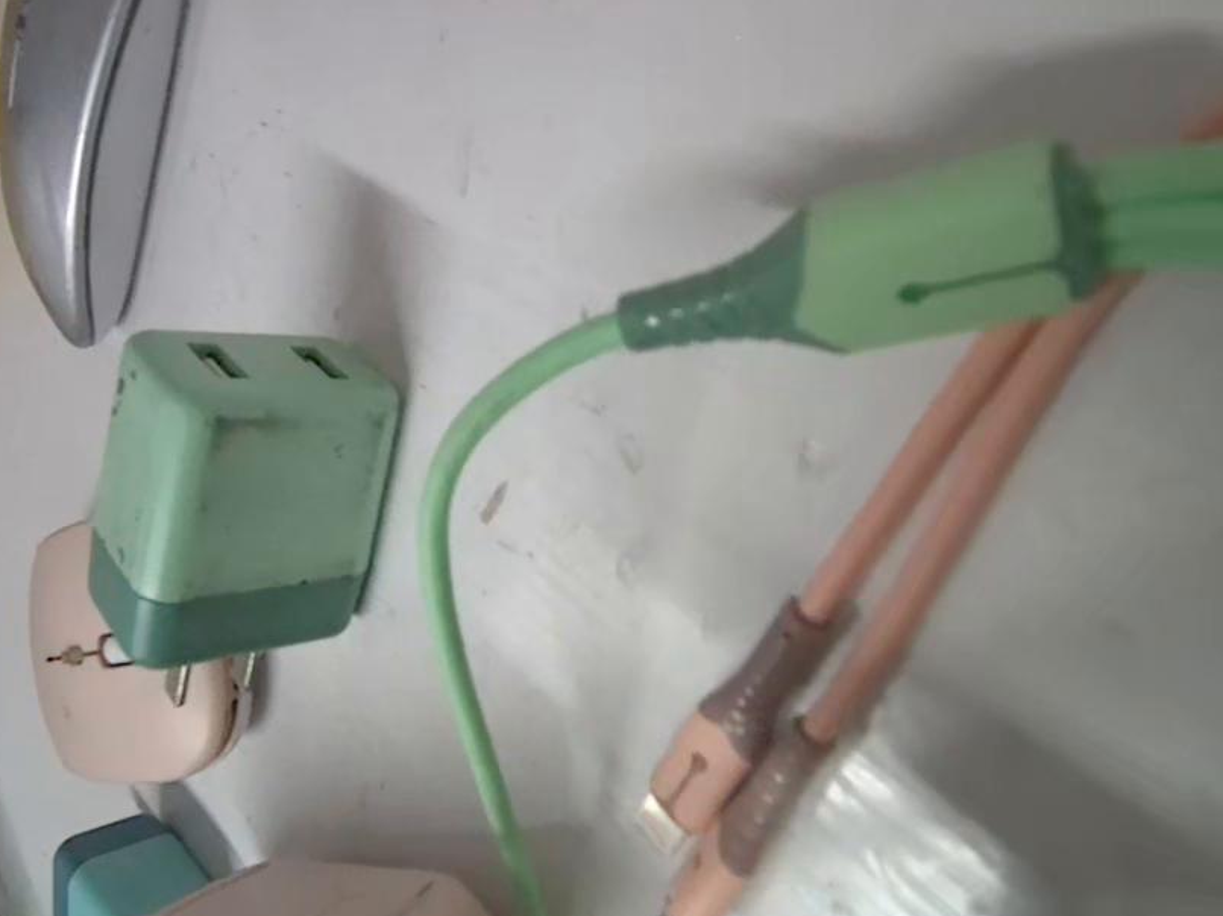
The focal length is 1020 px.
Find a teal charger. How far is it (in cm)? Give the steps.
Position in the image: (249, 448)
Endpoints: (210, 659), (269, 336)
Span in pixels = √((269 − 210)² + (659 − 336)²) = 328 px
True span ≈ 5.0 cm
Distance = focal length × true span ÷ span in pixels = 1020 × 5.0 ÷ 328 = 15.5 cm
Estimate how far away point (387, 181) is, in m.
0.168
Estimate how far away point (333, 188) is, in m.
0.181
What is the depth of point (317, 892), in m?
0.170
